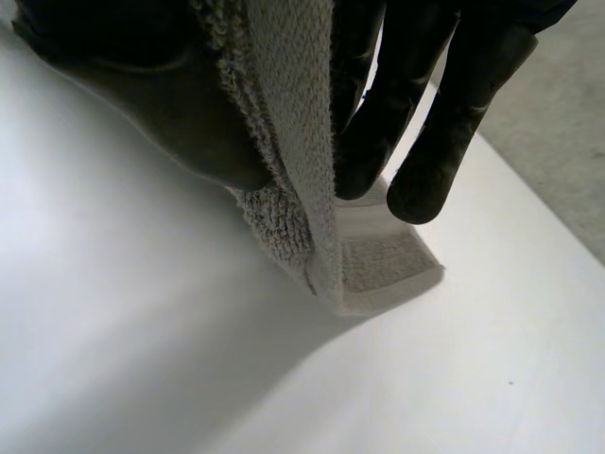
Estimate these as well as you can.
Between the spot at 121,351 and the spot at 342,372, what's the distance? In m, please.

About 0.152 meters.

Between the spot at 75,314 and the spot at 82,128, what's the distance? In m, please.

About 0.149 meters.

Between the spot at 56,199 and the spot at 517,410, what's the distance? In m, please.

About 0.416 meters.

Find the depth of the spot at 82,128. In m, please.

About 0.288 meters.

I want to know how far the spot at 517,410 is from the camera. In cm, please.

About 33.5 centimeters.

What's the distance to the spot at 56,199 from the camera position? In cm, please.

About 25.0 centimeters.

